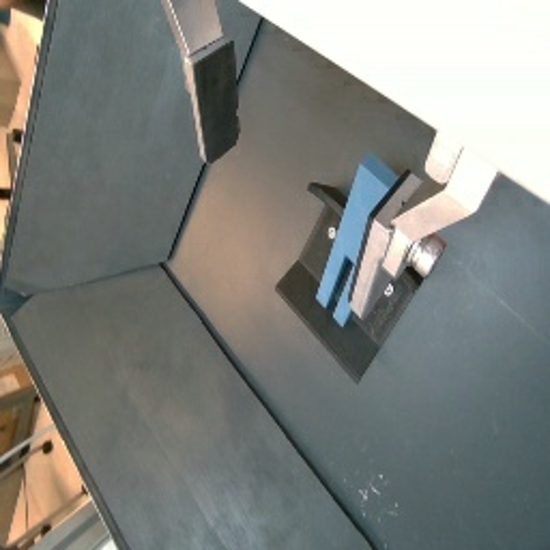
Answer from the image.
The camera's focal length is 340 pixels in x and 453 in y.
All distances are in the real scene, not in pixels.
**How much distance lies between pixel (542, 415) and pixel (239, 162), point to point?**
The distance is about 38.0 centimetres.

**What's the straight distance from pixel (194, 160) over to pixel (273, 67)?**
Close to 13.9 centimetres.

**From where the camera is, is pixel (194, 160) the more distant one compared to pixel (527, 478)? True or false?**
true

